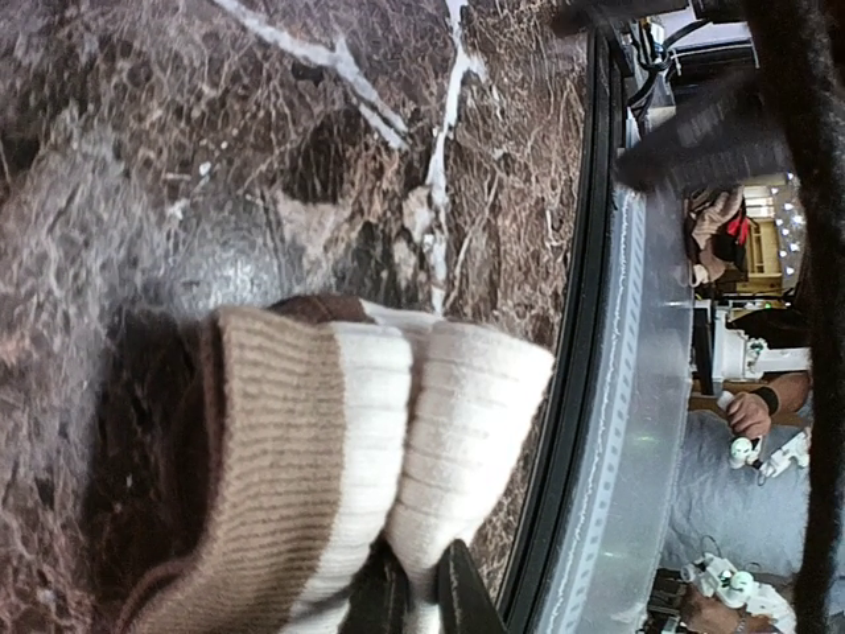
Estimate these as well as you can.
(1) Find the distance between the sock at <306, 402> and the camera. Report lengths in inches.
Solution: Approximately 2.6 in.
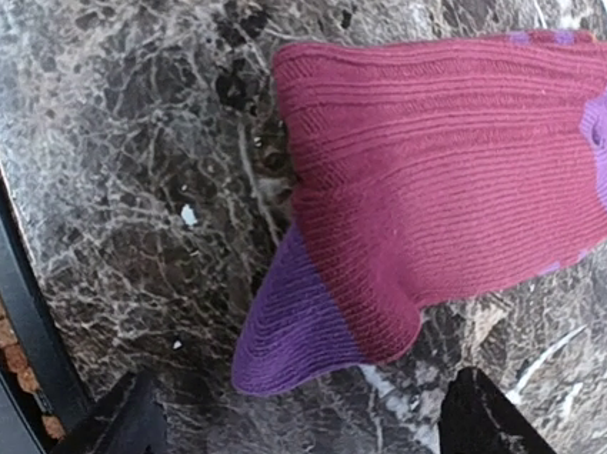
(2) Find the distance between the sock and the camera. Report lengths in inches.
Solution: Approximately 5.0 in.
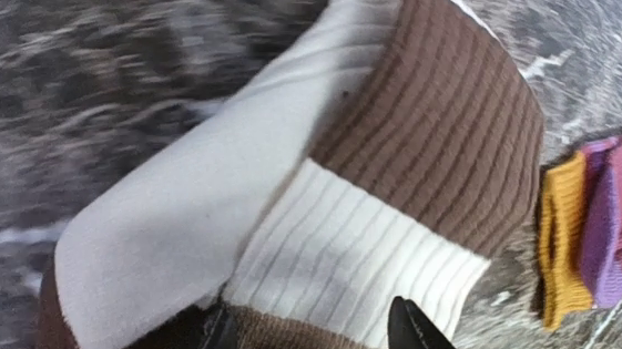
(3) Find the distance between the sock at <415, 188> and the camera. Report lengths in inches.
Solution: Approximately 4.1 in.
